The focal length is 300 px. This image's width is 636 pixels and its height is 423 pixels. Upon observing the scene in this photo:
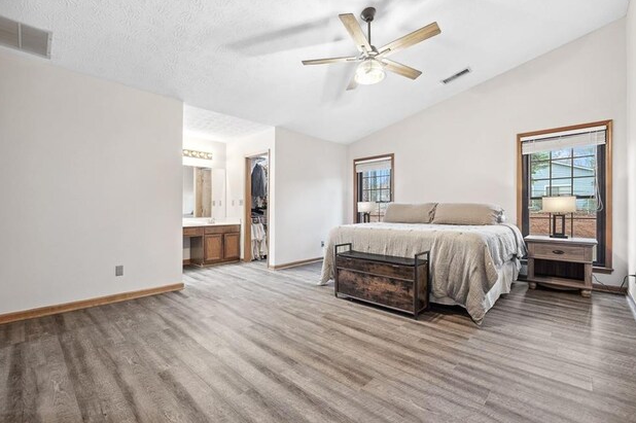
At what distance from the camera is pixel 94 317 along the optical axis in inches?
114

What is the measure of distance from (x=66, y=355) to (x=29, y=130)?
221 centimetres

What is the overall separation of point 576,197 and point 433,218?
184 cm

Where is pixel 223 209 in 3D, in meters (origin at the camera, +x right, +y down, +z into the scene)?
(-2.01, -0.04, 6.37)

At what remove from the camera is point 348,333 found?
2475mm

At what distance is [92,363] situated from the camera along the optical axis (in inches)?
79.8

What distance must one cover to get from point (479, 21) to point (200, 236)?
16.8 ft

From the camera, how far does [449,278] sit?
290 centimetres

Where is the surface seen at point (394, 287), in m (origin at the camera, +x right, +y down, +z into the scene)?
(0.76, 0.76, 2.94)

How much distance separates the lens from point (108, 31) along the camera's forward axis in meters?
2.68

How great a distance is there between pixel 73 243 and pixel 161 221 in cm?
89

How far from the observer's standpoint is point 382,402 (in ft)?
5.22

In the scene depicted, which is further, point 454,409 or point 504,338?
point 504,338

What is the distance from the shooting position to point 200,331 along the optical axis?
8.34ft

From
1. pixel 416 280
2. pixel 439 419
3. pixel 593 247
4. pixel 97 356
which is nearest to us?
pixel 439 419

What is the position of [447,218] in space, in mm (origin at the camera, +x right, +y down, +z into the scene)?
(1842, 103, 4206)

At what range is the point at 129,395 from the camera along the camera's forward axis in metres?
1.68

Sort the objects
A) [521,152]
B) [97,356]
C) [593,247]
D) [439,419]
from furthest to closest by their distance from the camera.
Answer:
[521,152], [593,247], [97,356], [439,419]

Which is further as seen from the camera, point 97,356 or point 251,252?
point 251,252

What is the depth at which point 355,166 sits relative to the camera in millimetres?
6504

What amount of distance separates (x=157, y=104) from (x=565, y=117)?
535cm

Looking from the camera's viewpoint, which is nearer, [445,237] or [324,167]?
[445,237]

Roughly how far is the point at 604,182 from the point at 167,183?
18.4ft
